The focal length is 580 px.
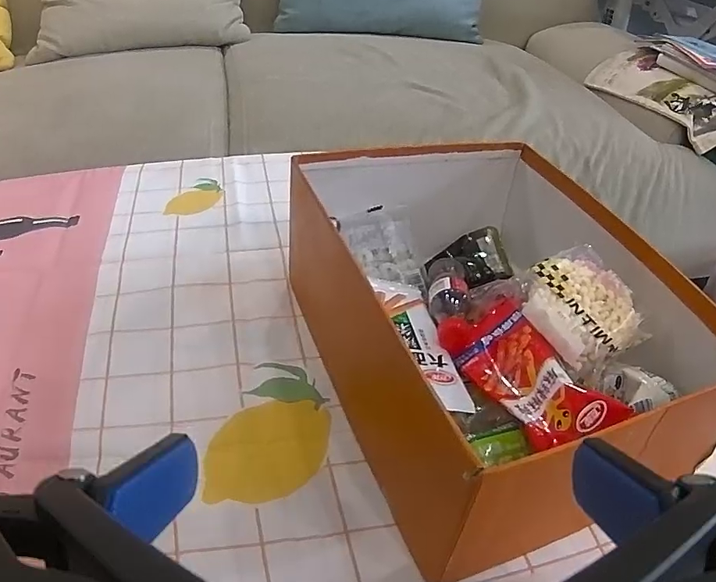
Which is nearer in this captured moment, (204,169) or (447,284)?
(447,284)

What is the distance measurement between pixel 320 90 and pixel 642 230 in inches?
22.57

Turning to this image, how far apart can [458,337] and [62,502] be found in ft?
1.054

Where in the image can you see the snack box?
(561,480)

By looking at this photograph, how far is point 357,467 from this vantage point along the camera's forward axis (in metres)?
0.351

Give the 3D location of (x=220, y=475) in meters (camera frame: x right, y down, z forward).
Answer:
(-0.085, 0.111, 0.337)

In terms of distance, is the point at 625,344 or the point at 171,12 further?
the point at 171,12

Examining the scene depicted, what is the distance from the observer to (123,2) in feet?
3.148

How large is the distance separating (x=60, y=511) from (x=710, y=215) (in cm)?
108.5

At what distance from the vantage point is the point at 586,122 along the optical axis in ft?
2.899

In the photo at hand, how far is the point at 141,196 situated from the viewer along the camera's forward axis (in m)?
0.593

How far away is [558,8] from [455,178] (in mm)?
1151

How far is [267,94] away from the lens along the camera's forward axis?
2.777 ft

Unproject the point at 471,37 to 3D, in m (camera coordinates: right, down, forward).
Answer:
(0.239, -0.546, 1.160)

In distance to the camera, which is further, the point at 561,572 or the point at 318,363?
the point at 318,363

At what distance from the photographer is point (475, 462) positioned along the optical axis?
0.720 ft

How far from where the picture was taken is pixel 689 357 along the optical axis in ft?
1.112

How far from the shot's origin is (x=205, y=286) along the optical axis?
0.481 m
